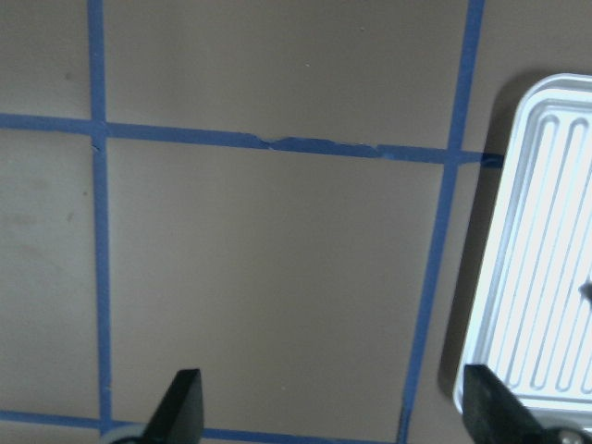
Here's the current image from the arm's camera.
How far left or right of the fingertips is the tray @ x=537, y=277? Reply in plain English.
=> Roughly 161 mm right for the tray @ x=537, y=277.
